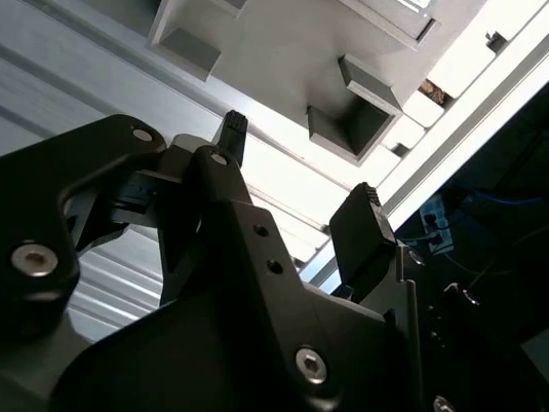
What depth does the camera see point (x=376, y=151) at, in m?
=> The depth is 0.269 metres.
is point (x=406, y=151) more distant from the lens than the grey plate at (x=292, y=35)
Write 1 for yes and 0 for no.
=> 1
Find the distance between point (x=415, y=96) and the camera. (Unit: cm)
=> The depth is 24.7 centimetres.
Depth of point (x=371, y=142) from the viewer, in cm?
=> The depth is 21.5 centimetres.
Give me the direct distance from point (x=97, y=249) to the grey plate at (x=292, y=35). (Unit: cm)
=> Straight line: 22.4 centimetres.
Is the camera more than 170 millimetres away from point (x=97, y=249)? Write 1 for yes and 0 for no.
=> 1
